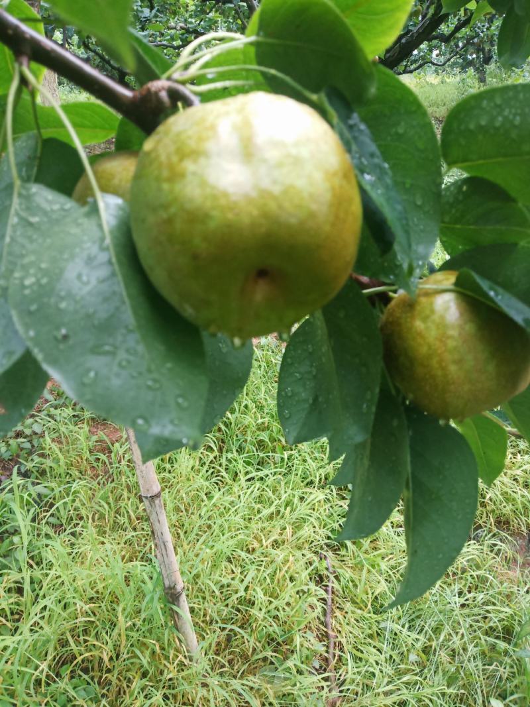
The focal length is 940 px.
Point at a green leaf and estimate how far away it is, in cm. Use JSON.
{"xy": [105, 319], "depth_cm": 33.1}
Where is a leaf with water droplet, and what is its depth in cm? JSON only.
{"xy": [435, 503], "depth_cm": 42.7}
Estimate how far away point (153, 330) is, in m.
0.334
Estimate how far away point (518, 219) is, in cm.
39.7
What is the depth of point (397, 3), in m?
0.378
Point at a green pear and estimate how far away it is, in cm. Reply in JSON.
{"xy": [245, 213], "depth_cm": 32.2}
